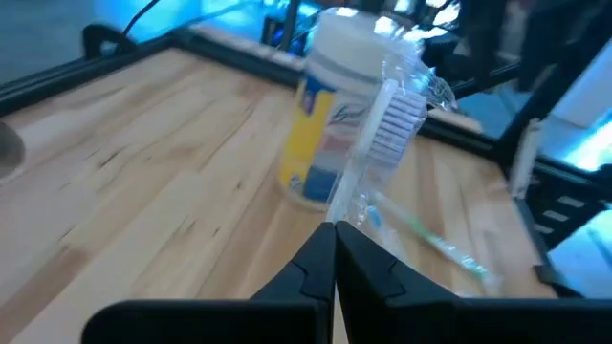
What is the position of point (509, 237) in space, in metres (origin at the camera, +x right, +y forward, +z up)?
(0.296, 0.452, -0.092)

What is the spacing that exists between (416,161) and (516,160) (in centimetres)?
19.5

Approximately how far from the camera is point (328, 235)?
3.59 inches

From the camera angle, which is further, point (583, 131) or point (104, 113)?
point (583, 131)

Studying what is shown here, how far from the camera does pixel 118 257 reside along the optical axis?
281 mm

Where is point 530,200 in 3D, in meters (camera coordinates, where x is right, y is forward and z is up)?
(0.468, 0.646, -0.053)

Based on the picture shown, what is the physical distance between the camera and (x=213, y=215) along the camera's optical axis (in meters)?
0.346

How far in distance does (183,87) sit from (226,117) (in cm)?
11.1

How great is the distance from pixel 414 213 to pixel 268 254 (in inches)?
8.88

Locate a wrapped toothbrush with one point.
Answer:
(388, 124)

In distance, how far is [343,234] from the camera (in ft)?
0.302

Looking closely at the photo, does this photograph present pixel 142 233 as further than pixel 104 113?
No

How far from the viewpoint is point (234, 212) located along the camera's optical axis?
0.358m

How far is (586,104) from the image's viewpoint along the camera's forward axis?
3.353 meters

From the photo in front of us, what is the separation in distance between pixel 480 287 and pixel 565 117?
4226mm

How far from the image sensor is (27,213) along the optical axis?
0.953 ft

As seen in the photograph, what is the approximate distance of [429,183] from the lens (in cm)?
50.5

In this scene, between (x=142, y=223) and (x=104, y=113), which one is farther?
(x=104, y=113)
